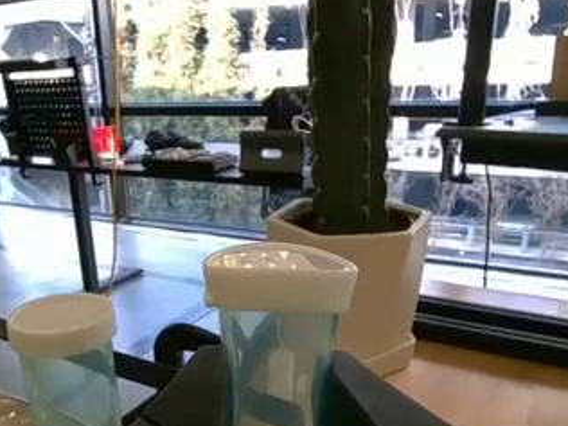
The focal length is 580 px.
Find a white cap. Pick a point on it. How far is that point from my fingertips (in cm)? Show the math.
Where the fingertips would meet: pixel (285, 380), depth ≈ 11.0 cm
White cap: pixel (268, 275), depth ≈ 9.0 cm
Forward = object depth - fingertip depth = 9.0 - 11.0 = -2.0 cm
Right of the fingertips ≈ -0.4 cm
Down from the fingertips ≈ -1.9 cm
Straight-line distance = √(forward² + right² + down²) = √((-2.0)² + (-0.4)² + (-1.9)²) = 2.8 cm
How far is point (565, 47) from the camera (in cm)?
117.9
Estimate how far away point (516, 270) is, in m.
3.11
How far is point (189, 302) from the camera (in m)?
3.00
